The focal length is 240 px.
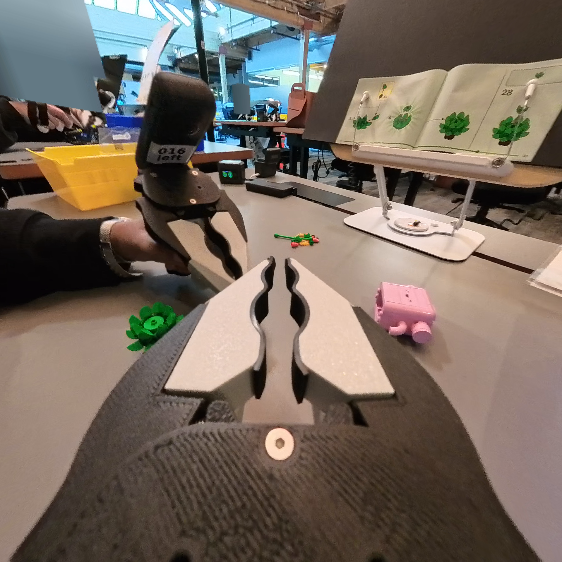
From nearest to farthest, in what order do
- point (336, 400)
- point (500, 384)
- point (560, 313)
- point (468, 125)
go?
point (336, 400), point (500, 384), point (560, 313), point (468, 125)

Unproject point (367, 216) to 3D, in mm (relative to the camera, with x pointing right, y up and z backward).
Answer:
(189, 142, -516)

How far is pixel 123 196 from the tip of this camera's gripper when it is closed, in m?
0.573

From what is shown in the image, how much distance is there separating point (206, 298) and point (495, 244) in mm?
502

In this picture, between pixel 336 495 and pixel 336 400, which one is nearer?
pixel 336 495

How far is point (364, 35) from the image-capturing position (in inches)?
15.26

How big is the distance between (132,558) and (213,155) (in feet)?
3.266

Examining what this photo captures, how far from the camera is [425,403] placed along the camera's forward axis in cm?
6.1

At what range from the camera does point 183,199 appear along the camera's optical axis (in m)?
0.221

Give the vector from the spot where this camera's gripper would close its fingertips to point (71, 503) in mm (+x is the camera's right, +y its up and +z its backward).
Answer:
(-40, -57, 108)

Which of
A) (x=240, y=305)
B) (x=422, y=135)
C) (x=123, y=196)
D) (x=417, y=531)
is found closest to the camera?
(x=417, y=531)

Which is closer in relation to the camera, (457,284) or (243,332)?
(243,332)

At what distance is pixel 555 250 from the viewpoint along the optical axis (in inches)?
16.05

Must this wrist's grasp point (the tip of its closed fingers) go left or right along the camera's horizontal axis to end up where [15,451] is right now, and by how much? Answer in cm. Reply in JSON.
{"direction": "left", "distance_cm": 17.0}

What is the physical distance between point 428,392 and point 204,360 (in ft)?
0.210

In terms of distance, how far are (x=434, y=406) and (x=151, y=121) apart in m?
0.239

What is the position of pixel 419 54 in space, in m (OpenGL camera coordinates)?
(0.198, 0.326, -0.339)

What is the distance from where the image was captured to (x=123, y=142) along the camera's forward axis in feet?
1.671

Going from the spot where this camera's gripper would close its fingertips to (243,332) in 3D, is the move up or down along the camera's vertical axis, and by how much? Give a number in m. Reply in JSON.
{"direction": "down", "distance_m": 0.032}

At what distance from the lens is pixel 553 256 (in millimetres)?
389

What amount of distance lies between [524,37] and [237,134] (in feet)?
10.114

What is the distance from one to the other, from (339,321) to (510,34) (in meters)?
0.438

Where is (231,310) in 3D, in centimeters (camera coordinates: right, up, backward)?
(-1.9, -1.1, -9.2)

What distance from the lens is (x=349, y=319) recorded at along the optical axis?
8.8 cm

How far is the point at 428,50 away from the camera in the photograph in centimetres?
33.2

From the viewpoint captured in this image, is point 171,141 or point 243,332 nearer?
point 243,332

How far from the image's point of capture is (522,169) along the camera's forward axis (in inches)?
10.96
